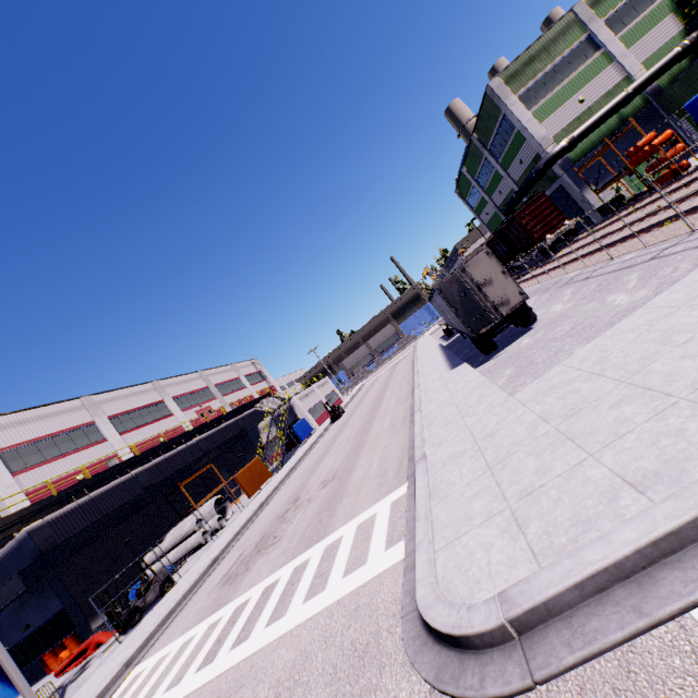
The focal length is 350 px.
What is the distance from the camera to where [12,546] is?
20.9 metres

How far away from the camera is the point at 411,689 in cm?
369

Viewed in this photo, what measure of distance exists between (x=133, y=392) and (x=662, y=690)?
38993 millimetres

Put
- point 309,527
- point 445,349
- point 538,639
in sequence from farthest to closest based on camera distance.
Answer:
1. point 445,349
2. point 309,527
3. point 538,639

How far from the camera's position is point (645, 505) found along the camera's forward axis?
3379 millimetres

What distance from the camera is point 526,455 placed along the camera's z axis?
220 inches

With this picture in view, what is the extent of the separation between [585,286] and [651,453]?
12.6 meters

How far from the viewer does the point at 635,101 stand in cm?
2794

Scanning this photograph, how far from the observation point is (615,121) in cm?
2828

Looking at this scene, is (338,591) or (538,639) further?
(338,591)

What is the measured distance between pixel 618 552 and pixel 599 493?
886 millimetres

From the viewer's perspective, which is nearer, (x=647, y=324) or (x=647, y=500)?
(x=647, y=500)

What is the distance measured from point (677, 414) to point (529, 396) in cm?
342

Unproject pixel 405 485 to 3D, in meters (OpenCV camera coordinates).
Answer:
(1.40, 3.40, 8.67)

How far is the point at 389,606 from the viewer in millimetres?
5090

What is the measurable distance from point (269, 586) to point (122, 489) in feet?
78.4

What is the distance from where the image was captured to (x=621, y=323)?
7586mm

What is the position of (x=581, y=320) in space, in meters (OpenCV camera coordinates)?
(7.49, -0.93, 11.22)

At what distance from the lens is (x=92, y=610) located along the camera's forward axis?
2039 centimetres

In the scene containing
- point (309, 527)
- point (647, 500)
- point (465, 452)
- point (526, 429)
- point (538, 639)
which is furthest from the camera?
point (309, 527)

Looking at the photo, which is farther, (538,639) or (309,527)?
(309,527)

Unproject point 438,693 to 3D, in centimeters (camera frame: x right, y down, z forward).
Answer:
(89, 341, 346)

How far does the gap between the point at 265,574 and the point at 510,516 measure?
27.2 ft
